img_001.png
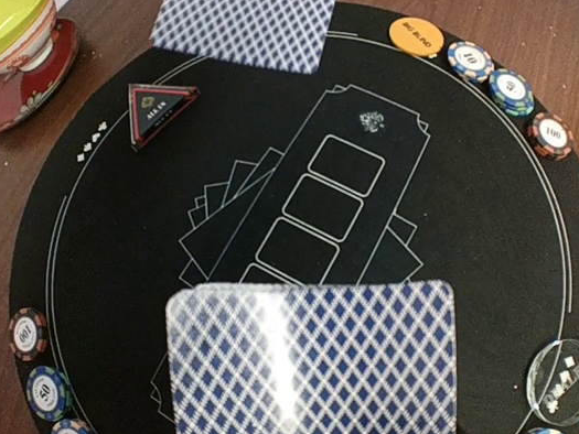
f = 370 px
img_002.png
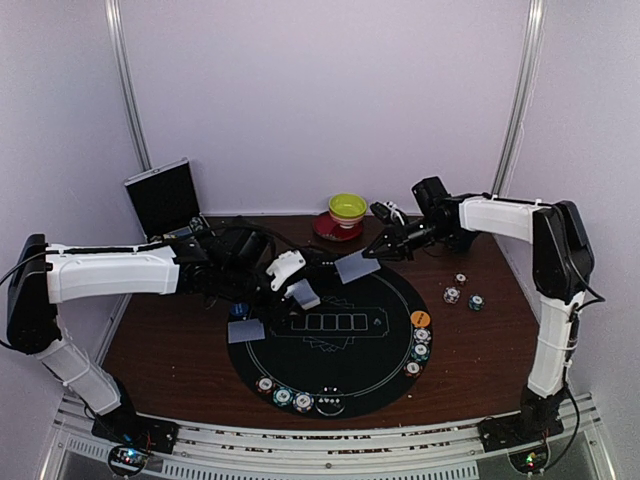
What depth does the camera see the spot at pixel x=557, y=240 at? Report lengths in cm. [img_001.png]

About 21.8 cm.

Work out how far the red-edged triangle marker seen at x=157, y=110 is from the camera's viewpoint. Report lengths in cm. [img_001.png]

About 28.0 cm from the camera.

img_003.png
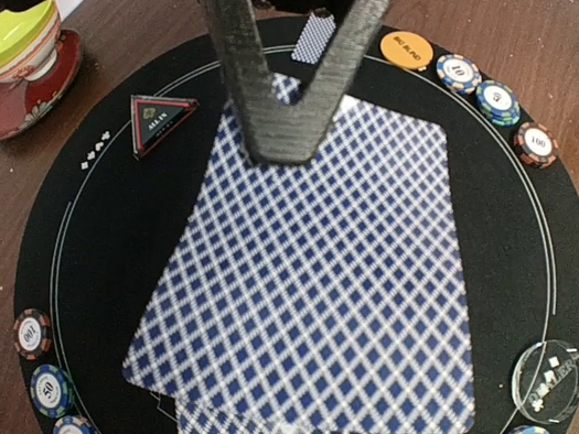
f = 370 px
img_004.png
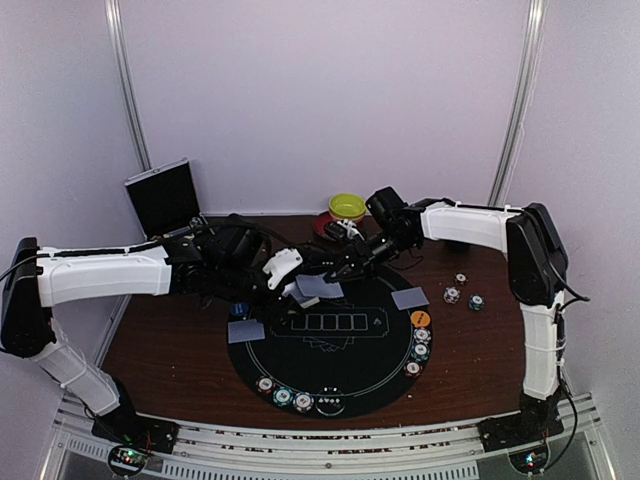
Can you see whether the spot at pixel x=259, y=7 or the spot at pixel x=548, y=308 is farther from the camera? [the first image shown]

The spot at pixel x=548, y=308 is farther.

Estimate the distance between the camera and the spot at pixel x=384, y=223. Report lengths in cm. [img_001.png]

23.6 cm, roughly.

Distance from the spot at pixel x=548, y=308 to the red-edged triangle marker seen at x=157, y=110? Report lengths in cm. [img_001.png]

Roughly 32.8 cm in a straight line.

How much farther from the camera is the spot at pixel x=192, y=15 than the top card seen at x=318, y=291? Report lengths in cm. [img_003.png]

It's 28.9 cm farther away.

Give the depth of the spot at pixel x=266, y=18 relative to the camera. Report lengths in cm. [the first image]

I'd say 11.0 cm.

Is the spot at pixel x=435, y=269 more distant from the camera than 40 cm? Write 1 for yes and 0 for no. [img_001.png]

0

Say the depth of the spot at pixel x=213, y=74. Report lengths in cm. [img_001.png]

Its depth is about 29.4 cm.

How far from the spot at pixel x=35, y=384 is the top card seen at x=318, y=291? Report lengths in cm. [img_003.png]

27.6 cm

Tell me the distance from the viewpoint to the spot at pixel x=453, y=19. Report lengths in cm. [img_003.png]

Depth: 32.7 cm.

